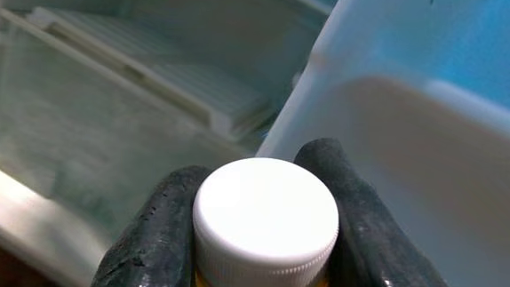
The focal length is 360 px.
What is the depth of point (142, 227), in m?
0.065
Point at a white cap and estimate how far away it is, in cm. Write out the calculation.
Position in the image: (266, 215)
Opposite edges: (195, 235), (336, 235)
Span in the image = 336 - 195 = 141 px
True span ≈ 2.5 cm
Distance = focal length · true span / span in the image = 360 · 2.5 / 141 = 6.4 cm
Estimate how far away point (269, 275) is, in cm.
6.1
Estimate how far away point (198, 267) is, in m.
0.069
